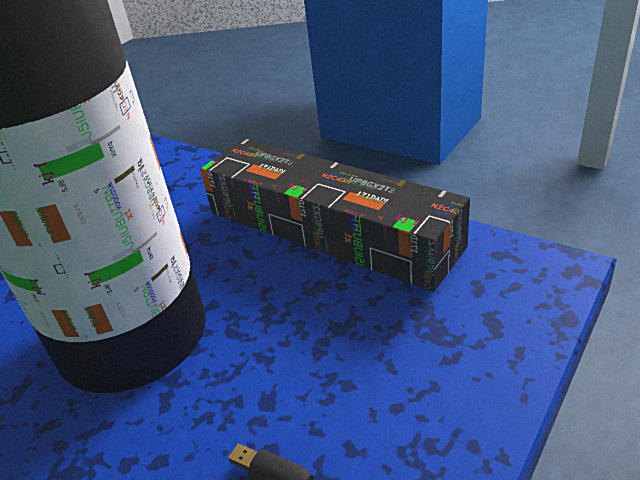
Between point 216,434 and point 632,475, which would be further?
point 632,475

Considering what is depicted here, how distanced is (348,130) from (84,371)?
154.0cm

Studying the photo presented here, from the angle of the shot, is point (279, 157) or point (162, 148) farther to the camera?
point (162, 148)

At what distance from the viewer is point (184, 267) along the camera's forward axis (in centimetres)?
32.3

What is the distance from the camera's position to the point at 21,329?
36.9cm

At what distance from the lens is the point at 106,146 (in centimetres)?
25.3

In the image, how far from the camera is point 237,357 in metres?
0.333

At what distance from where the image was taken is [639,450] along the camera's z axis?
0.965 m

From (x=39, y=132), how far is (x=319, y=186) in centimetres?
18.7

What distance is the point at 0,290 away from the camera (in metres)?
0.401

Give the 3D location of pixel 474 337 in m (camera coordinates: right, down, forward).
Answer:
(0.082, 0.052, 0.326)

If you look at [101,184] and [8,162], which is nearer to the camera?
[8,162]

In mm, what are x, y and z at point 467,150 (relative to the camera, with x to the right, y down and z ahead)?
(417, -253, 1725)

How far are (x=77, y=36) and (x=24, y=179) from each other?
0.196 ft

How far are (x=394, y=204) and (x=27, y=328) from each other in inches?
9.20

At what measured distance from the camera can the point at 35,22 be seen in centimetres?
21.5

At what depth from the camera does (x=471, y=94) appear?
1.731 meters

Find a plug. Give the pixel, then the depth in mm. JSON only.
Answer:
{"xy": [267, 465], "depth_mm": 265}
